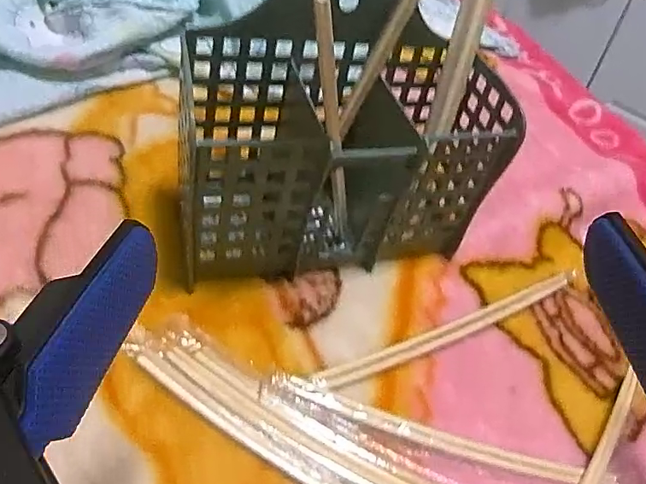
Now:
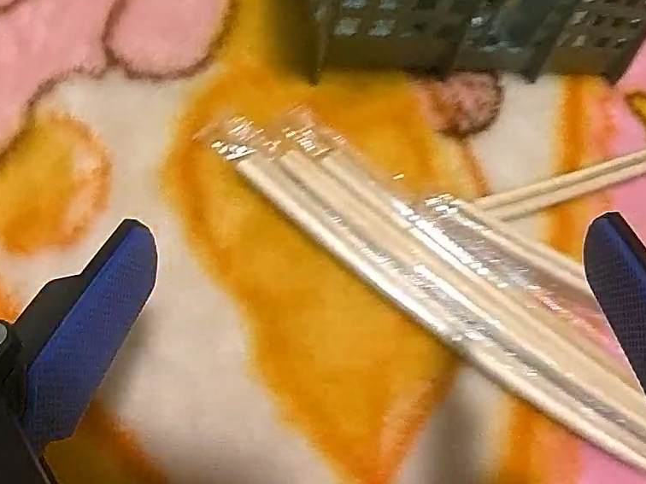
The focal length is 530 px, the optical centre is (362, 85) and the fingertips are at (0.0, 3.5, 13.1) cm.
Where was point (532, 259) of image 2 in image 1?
[359, 416]
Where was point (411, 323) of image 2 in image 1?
[265, 463]
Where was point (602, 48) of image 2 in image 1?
[431, 235]
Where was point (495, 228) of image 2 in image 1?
[327, 395]
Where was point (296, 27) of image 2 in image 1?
[176, 246]
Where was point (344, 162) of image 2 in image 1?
[211, 355]
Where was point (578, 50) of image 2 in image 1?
[408, 241]
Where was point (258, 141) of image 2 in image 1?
[149, 341]
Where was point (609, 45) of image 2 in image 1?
[436, 232]
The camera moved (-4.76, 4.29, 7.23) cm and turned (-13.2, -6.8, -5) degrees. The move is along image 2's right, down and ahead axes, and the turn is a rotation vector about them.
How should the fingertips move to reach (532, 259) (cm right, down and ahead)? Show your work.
Match in image 1: (359, 416)
Lens distortion: too large to triangulate
Estimated depth ≈ 17.5 cm
Right of the camera ≈ 6.1 cm
Down from the camera ≈ 6.2 cm
From the fingertips = (right, down, depth) - fingertips = (6.1, 6.2, 17.5) - (0.0, 3.5, 13.1) = (6.1, 2.7, 4.4) cm
Would closing now pinch that exact spot? no
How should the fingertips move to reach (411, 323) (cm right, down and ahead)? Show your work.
Match in image 1: (265, 463)
Lens distortion: too large to triangulate
Estimated depth ≈ 15.7 cm
Right of the camera ≈ 1.6 cm
Down from the camera ≈ 7.6 cm
From the fingertips = (right, down, depth) - fingertips = (1.6, 7.6, 15.7) - (0.0, 3.5, 13.1) = (1.6, 4.1, 2.6) cm
Would closing now pinch that exact spot? no
